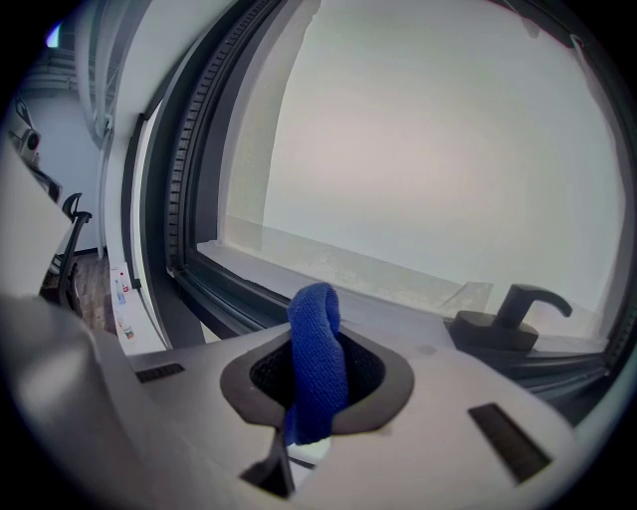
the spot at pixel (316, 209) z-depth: 160 mm.
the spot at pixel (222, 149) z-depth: 175 mm.
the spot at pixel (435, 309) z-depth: 127 mm.
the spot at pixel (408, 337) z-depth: 103 mm.
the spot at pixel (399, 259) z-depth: 136 mm.
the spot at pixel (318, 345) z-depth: 64 mm.
